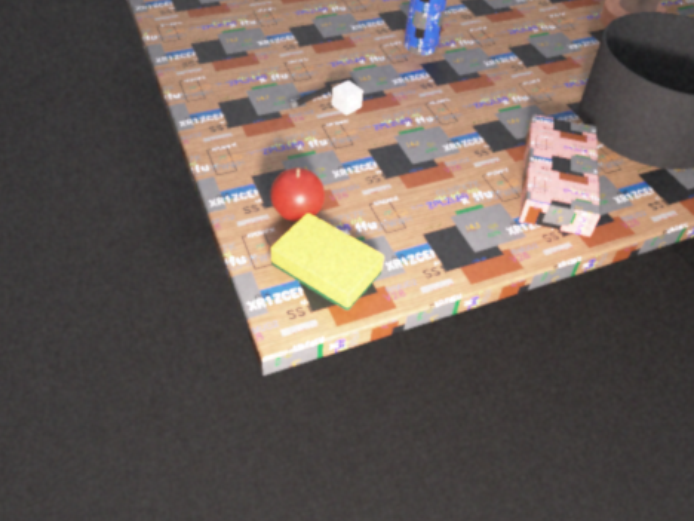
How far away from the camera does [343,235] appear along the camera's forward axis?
730 mm

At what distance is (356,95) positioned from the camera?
901 millimetres

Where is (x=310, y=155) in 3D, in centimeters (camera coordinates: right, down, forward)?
(-4.6, -13.4, 85.3)

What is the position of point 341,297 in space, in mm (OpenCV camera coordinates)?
(-6, 36, 692)

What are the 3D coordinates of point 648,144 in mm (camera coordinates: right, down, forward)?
(382, -148, 858)

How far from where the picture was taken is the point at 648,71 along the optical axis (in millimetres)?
985

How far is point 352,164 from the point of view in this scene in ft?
2.78

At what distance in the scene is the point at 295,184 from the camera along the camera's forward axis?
0.74m

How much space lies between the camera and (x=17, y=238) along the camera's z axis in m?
1.68

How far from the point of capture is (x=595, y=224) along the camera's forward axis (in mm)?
776

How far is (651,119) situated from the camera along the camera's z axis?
832 mm

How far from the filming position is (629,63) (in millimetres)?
975
